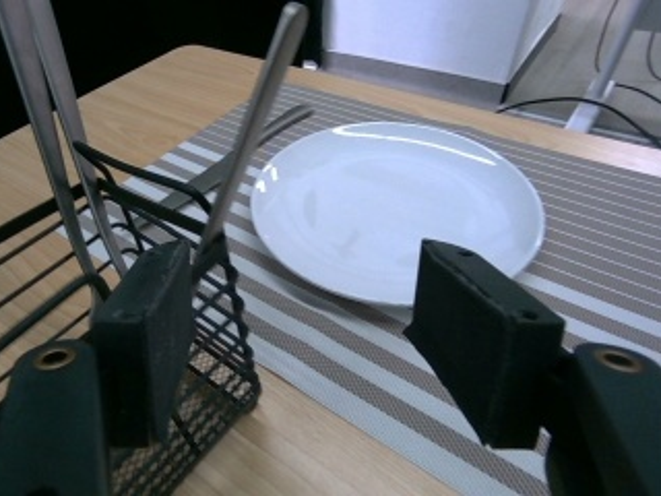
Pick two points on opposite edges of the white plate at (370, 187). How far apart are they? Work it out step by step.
True size ≈ 19.8 cm
Edges: (252, 196), (543, 232)
Size in the image = √((543 − 252)² + (232 − 196)²) = 293 px
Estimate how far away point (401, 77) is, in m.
1.806
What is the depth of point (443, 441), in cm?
21.8
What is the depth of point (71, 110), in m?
0.178
